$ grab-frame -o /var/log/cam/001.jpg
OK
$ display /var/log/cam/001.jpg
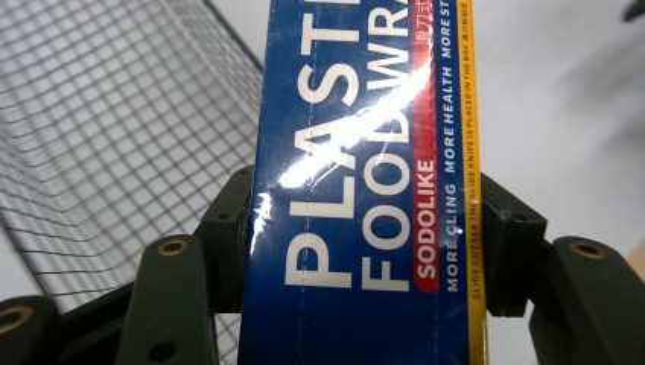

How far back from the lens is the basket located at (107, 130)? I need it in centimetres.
About 25.1cm.
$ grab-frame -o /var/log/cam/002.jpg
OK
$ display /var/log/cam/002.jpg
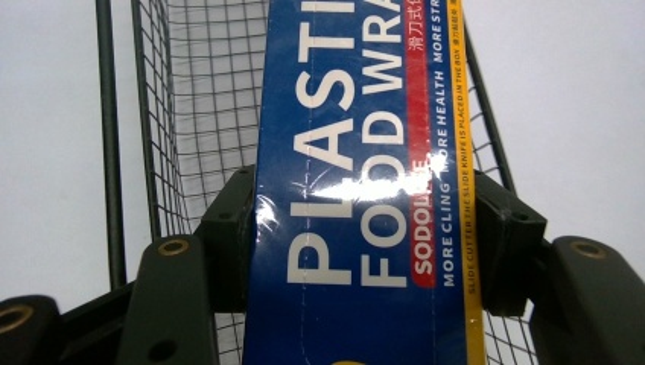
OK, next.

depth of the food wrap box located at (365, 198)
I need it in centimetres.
About 8.0cm.
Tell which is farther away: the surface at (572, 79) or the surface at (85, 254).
The surface at (572, 79).
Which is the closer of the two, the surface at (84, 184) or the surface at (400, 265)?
The surface at (400, 265).
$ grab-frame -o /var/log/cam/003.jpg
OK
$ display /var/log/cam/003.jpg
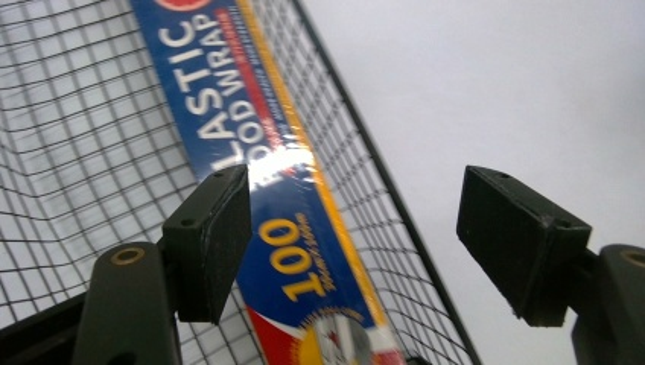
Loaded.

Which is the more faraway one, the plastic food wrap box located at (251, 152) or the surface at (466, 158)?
The surface at (466, 158).
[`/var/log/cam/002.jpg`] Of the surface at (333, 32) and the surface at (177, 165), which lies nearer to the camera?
The surface at (333, 32).
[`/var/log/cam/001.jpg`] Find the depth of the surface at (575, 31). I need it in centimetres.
About 31.7cm.
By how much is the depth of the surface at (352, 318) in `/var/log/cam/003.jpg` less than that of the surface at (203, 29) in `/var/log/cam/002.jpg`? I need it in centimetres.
9.9cm.
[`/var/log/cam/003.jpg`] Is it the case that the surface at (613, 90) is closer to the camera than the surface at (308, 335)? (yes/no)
No.
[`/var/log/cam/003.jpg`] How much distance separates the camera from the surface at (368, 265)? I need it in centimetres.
About 20.7cm.
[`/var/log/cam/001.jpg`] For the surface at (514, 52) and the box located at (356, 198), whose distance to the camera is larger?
The surface at (514, 52).
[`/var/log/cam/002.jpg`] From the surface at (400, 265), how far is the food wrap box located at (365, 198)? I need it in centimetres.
About 1.7cm.
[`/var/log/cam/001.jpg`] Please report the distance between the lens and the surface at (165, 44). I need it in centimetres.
About 27.3cm.
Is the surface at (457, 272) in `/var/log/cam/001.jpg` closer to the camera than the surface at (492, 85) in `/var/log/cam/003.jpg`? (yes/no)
Yes.
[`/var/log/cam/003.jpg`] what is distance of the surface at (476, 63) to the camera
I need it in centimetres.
About 24.2cm.
